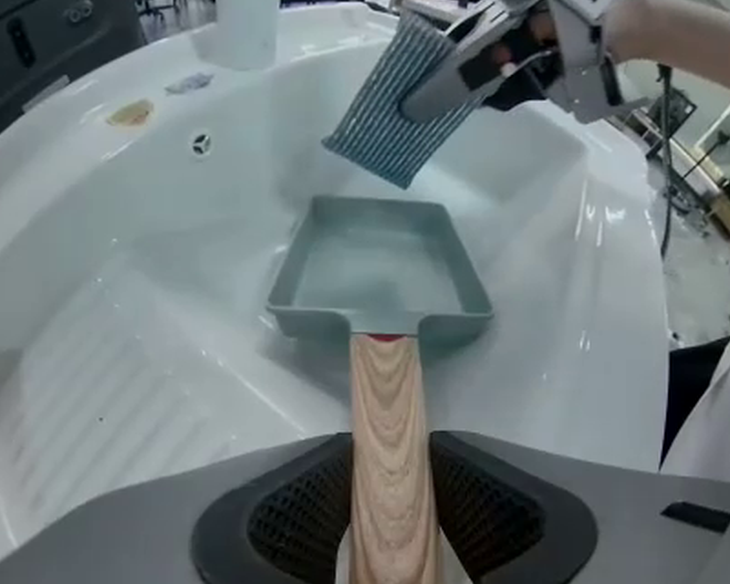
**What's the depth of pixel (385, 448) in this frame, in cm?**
~10.6 centimetres

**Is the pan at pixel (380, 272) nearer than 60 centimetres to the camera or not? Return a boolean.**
True

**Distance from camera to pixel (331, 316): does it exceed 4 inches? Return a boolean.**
True

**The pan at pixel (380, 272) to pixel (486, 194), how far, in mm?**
~201 millimetres

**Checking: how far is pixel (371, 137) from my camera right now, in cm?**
~21.0 centimetres

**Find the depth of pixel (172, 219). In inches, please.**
~8.3 inches

